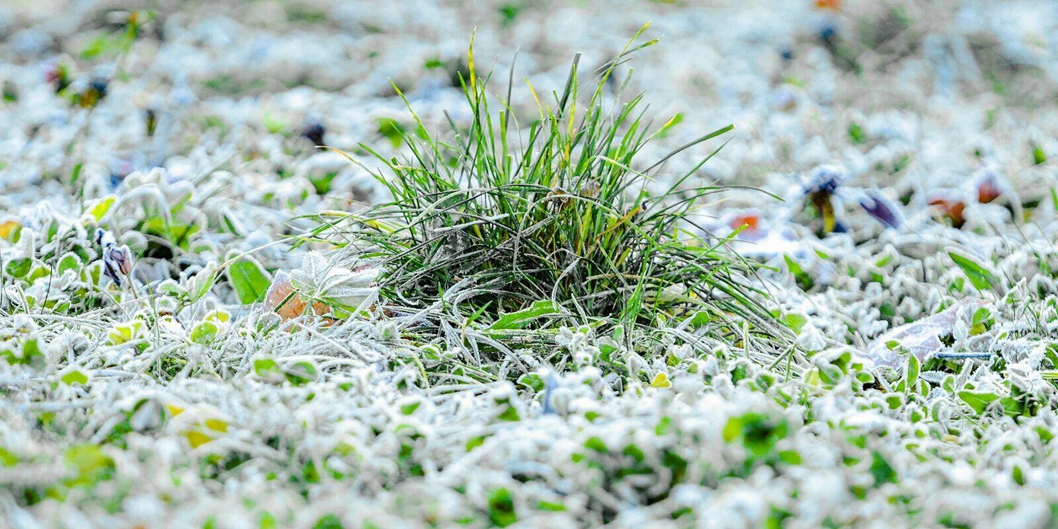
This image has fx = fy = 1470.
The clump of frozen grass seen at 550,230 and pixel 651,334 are 86mm apart.
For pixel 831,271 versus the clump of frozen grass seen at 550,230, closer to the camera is the clump of frozen grass seen at 550,230.
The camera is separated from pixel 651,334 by 841mm.
